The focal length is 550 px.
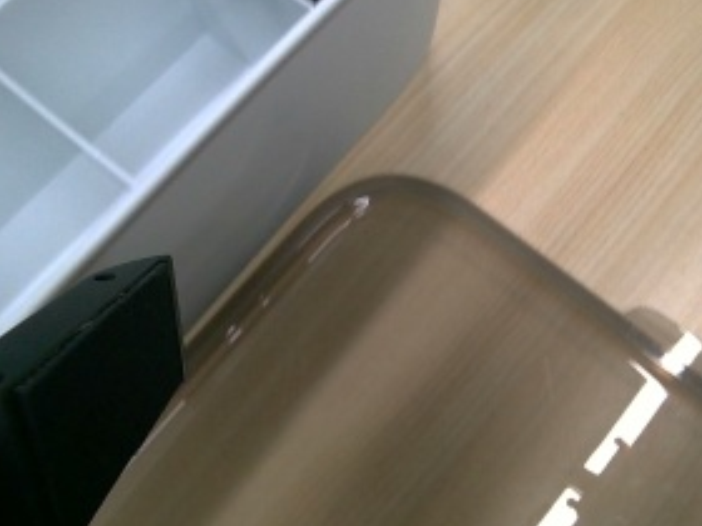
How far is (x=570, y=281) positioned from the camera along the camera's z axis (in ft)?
0.549

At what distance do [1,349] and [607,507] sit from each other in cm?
15.2

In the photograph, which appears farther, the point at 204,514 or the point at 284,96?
the point at 204,514

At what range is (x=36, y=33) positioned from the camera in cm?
15.6

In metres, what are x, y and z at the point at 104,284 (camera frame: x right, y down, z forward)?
(-0.034, 0.003, 0.080)

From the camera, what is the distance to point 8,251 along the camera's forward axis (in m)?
0.185

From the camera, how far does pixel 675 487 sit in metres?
0.147

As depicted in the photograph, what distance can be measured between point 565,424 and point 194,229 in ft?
0.384

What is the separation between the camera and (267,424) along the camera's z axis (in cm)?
16.5

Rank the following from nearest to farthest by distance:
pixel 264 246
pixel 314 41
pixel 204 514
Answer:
pixel 314 41
pixel 204 514
pixel 264 246

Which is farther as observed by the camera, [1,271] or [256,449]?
[1,271]

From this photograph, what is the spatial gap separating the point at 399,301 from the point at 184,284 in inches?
2.52

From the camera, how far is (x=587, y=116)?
0.604ft

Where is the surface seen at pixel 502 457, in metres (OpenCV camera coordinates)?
(0.045, 0.057, 0.155)

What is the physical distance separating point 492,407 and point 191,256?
9.5cm

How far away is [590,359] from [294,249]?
0.325ft

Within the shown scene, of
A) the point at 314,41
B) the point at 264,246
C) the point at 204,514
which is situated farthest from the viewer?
the point at 264,246

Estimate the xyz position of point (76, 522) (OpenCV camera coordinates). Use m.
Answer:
(-0.032, 0.031, 0.067)

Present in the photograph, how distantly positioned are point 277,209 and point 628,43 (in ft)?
0.464

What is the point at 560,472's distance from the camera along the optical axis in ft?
0.498

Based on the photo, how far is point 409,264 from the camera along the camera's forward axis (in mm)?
174

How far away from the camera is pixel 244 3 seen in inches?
6.42

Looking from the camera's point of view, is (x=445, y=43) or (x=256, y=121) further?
(x=445, y=43)
